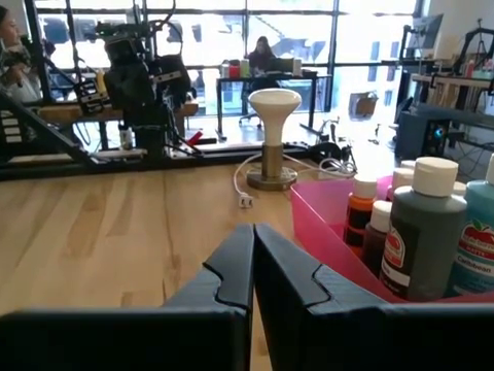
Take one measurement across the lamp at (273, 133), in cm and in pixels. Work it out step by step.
True span ~ 18.2 cm
Edges: (272, 190), (275, 89)
Apparent span = sqrt((275 - 272)**2 + (190 - 89)**2) = 101 px
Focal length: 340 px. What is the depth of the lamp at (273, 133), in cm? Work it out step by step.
Distance = focal length * true span / apparent span = 340 * 18.2 / 101 = 61.3 cm
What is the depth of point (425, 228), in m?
0.24
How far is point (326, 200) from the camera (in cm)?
47.9
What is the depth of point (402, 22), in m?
4.26
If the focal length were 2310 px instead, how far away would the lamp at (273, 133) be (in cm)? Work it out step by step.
Distance = focal length * true span / apparent span = 2310 * 18.2 / 101 = 416.3 cm
